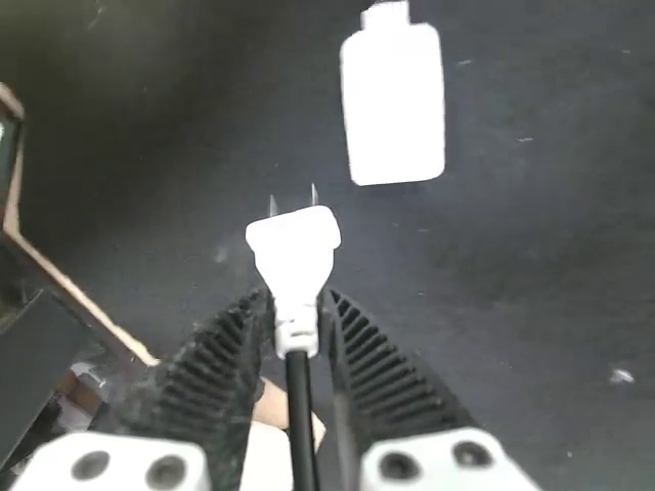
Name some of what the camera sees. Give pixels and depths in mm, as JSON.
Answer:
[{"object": "black table", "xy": [531, 256], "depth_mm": 197}, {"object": "white outlet socket", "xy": [392, 101], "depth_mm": 148}]

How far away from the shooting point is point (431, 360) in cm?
23.2

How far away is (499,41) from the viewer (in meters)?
0.156

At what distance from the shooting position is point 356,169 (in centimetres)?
16.4

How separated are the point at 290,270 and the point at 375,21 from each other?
0.272ft

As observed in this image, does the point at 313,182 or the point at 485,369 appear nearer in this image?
the point at 313,182

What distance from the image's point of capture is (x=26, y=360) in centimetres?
21.2

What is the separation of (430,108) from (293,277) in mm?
72

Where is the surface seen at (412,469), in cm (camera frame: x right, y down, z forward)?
(1.4, 3.6, 7.3)

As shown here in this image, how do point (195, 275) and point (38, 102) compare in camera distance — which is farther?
point (195, 275)

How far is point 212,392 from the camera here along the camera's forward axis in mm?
90

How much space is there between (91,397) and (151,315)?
0.075 metres

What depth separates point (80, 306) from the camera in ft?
0.750

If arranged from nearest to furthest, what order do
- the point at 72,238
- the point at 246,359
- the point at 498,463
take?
the point at 498,463 < the point at 246,359 < the point at 72,238

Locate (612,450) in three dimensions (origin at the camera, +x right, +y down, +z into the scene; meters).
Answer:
(0.161, 0.117, 0.257)

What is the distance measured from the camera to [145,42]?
0.165 m

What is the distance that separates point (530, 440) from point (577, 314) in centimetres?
8.9

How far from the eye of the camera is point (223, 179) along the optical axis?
0.189 m
